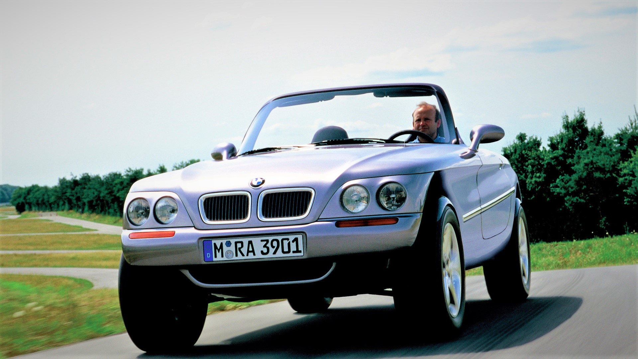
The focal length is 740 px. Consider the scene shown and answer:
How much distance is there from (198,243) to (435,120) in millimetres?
2738

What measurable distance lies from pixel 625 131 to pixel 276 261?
6658cm

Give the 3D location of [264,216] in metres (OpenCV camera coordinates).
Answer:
(-0.32, 0.22, 4.26)

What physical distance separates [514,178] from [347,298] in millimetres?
2229

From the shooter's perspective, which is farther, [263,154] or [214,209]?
[263,154]

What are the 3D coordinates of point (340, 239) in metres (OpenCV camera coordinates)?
(0.12, 0.34, 4.11)

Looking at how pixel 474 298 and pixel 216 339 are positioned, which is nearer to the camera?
pixel 216 339

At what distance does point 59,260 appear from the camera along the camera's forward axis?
67500mm

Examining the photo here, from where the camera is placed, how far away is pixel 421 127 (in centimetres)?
618

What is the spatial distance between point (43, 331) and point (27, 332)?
0.40 feet

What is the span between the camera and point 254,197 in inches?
170

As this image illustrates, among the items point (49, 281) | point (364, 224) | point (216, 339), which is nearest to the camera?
point (364, 224)

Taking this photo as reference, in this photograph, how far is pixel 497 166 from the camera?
22.0ft

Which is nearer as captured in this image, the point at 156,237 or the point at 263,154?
the point at 156,237

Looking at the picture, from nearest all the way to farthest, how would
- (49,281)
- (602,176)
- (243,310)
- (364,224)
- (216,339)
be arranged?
(364,224) < (216,339) < (243,310) < (49,281) < (602,176)

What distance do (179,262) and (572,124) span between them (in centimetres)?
6896

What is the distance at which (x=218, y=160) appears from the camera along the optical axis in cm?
556

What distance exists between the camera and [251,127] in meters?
6.40

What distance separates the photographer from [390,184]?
4242 millimetres

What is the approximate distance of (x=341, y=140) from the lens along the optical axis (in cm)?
573

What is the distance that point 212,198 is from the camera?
14.5 feet

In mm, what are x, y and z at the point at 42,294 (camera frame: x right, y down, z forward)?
(-4381, 1816, 11688)

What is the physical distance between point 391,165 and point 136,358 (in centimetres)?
199
